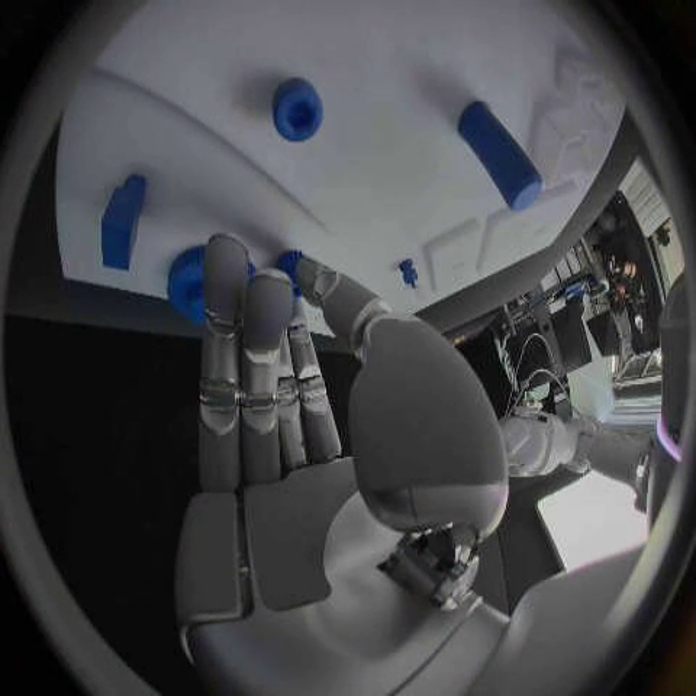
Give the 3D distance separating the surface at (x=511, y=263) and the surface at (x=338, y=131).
32.7 cm
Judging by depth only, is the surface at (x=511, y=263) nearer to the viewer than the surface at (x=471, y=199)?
no
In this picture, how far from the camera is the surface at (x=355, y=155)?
7.4 cm
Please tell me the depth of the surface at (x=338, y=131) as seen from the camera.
6.1 cm
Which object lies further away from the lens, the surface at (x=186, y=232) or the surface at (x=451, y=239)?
the surface at (x=451, y=239)
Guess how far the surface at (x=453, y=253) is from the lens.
17.4 cm
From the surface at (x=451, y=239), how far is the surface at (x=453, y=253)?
2.6 cm
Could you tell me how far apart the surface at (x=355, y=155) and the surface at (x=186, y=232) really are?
9.3 cm
